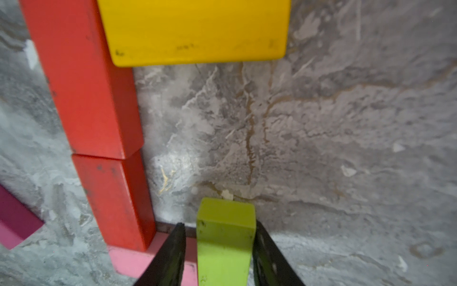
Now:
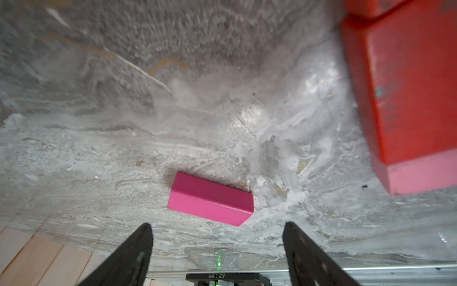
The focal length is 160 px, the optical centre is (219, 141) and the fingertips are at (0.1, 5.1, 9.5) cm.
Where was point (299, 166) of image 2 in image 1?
[81, 219]
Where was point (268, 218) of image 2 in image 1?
[58, 258]
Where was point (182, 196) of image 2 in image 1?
out of view
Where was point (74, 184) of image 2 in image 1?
out of view
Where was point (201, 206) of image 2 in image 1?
out of view
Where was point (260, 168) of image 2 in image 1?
[52, 204]
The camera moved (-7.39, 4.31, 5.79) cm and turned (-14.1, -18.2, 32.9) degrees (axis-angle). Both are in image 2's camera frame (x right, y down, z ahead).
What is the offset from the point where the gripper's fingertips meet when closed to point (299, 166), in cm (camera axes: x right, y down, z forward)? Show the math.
Same point in image 1: (81, 219)
Lens distortion: small
Without the rotation = (81, 219) rotated by (14.1, 18.2, -32.9) degrees = (196, 203)
Shift in x = 196 - 299 = -103 px
Pixels from centre = 196 - 219 = -23 px
Depth = (focal length * move right - pixels from centre * move ahead) / shift = (160 * (-7.39) - (-23) * 5.79) / (-103) = (-1182.4 - (-133.17)) / (-103) = -1049.23 / (-103) = 10.2 cm
Right of the camera = (x - centre x) * depth / focal length = (299 - 219) * 10.2 / 160 = 5.1 cm
Down from the camera = (y - centre y) * depth / focal length = (166 - 141) * 10.2 / 160 = 1.6 cm
Offset = (right, down, depth) - fingertips = (5.1, 1.6, 10.2) - (0.1, 5.1, 9.5) = (5.0, -3.5, 0.7) cm
Between the fingers? no
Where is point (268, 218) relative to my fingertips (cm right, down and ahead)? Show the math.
Same point in image 1: (58, 258)
Lens distortion: small, but non-square pixels can throw off triangulation
Depth: about 14.9 cm
Right of the camera: about 4.5 cm
Down from the camera: about 6.7 cm
Offset = (right, down, depth) - fingertips = (4.5, 6.7, 14.9) - (0.1, 5.1, 9.5) = (4.4, 1.6, 5.4) cm
Between the fingers? no
